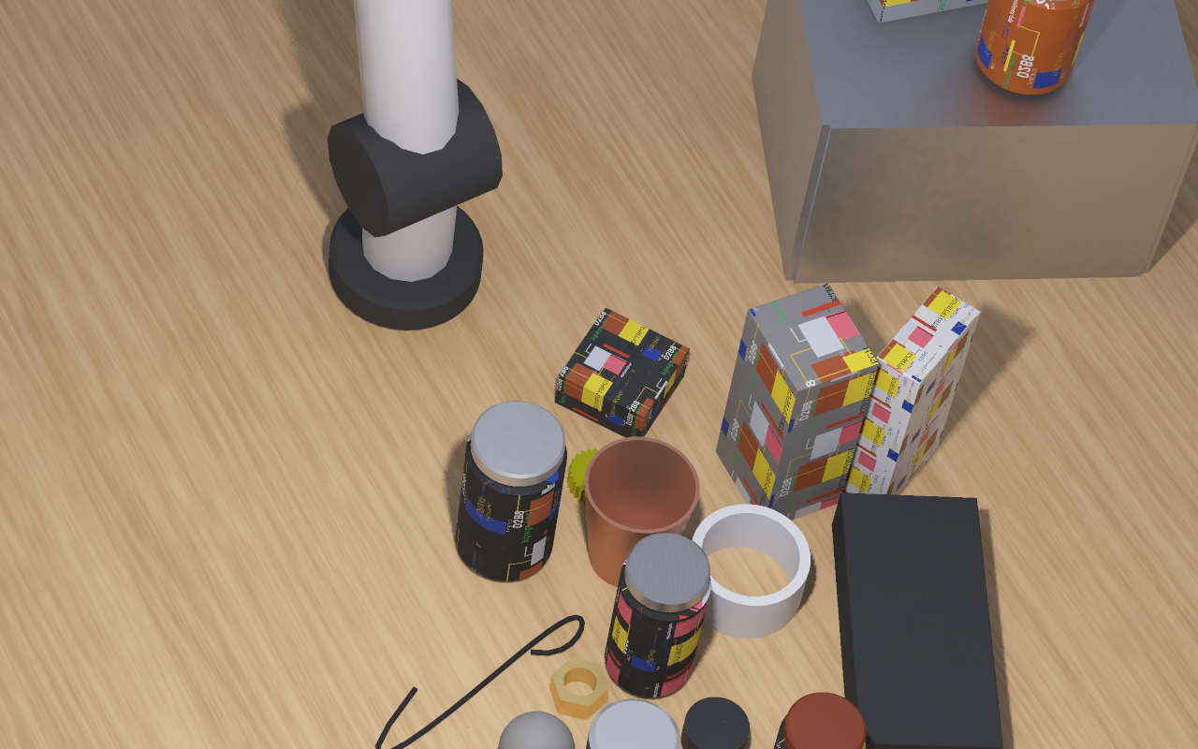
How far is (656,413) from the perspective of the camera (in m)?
2.696

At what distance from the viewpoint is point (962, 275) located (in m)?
2.815

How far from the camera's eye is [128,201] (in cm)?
278.0

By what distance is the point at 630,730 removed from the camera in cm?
239.3

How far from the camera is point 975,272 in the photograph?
2.814 m

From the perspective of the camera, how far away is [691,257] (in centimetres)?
280.5

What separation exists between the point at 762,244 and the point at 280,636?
1.822 ft

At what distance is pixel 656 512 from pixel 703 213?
0.326 meters

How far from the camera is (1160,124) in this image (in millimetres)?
2677

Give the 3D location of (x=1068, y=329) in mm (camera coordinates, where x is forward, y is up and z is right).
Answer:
(2801, 38, 389)

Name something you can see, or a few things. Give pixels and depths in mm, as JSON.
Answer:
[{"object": "nut", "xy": [583, 675], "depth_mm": 2547}]

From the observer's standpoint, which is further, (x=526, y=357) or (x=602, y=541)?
(x=526, y=357)

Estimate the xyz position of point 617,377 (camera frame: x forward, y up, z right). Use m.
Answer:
(2.676, -0.003, 0.014)

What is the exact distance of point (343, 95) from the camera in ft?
9.415

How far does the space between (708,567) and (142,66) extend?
0.736 meters

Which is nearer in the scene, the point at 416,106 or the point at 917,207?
the point at 416,106

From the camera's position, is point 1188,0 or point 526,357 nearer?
point 526,357

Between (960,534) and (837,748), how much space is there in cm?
25.9
